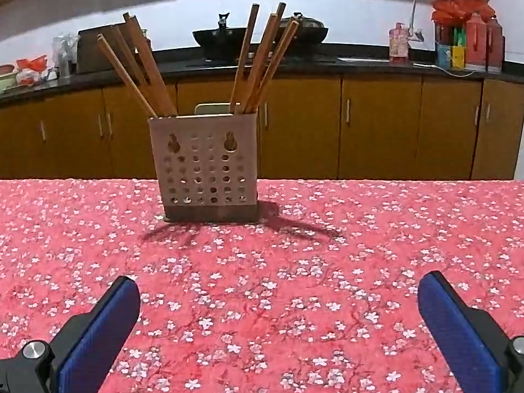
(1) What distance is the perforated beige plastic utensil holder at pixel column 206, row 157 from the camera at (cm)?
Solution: 39.8 cm
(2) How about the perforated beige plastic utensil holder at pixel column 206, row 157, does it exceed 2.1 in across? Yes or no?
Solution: yes
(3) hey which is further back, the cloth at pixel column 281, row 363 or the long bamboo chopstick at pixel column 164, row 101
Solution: the long bamboo chopstick
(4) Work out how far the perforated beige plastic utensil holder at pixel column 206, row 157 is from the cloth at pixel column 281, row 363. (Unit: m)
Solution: 0.254 m
